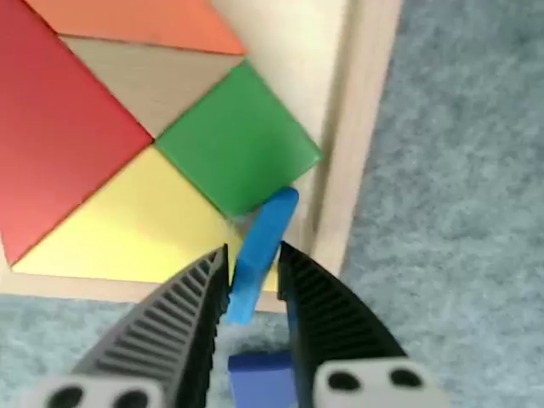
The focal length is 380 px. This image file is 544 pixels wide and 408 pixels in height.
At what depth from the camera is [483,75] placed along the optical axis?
0.117 meters

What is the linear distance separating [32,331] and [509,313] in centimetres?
19.3

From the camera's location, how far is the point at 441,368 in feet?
0.552

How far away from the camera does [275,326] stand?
0.157 metres

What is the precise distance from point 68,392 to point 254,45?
0.310ft

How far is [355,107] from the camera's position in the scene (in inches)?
4.38

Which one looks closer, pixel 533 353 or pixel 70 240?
pixel 70 240

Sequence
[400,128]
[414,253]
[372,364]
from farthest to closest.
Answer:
[414,253], [400,128], [372,364]

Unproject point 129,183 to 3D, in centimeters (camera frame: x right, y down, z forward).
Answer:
(-4.4, -0.7, 12.1)

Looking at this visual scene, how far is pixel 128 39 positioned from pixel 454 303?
5.81 inches

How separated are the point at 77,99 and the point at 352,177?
84 millimetres

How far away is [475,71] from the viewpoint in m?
0.116

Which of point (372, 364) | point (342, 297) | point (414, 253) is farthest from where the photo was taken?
point (414, 253)

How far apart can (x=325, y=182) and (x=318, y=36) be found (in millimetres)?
43

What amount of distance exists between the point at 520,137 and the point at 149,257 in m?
0.130

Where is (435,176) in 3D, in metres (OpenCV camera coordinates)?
(0.056, -0.010, 0.130)

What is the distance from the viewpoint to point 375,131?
0.405 ft

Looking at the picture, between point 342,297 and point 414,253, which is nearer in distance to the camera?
point 342,297

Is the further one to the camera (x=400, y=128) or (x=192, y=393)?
(x=400, y=128)

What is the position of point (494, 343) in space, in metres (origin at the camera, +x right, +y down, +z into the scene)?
(0.095, 0.059, 0.163)

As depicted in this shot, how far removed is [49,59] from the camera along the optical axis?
10.5cm

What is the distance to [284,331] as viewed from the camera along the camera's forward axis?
0.518ft

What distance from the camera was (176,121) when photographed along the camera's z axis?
11.3 centimetres
